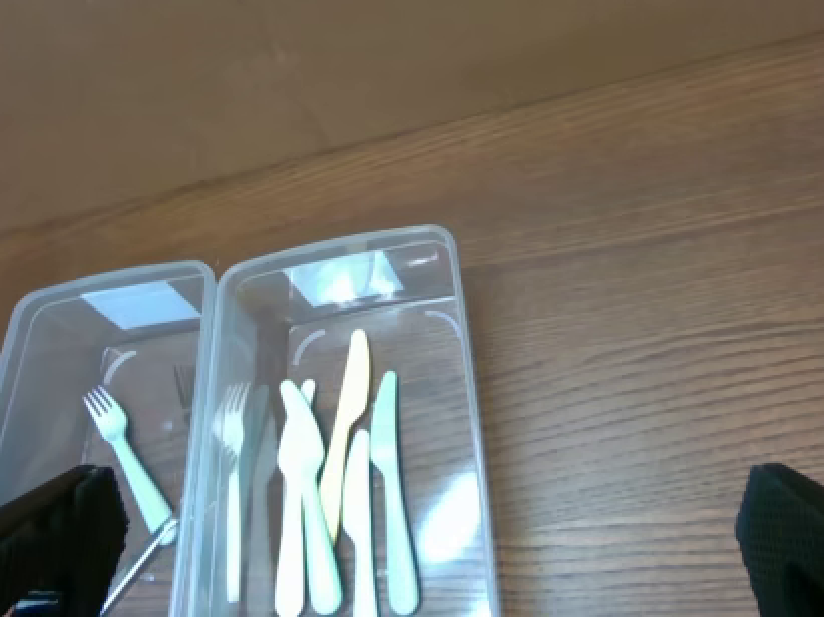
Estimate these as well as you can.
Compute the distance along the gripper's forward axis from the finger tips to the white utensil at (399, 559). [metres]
0.25 metres.

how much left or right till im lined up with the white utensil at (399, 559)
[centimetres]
Left 2 centimetres.

